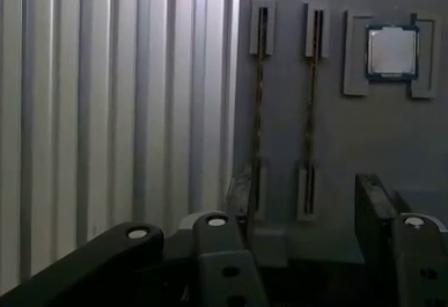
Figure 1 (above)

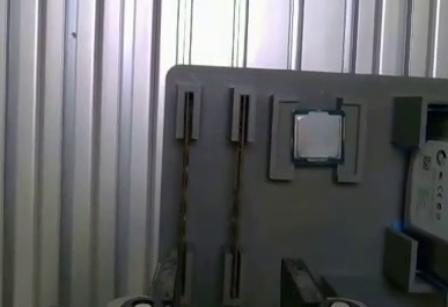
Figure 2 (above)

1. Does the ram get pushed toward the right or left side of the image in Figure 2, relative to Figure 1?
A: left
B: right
A
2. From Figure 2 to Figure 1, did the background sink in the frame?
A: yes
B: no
B
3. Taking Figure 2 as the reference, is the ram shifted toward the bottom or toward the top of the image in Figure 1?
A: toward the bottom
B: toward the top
B
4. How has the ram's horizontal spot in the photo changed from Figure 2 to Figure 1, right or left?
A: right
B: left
A
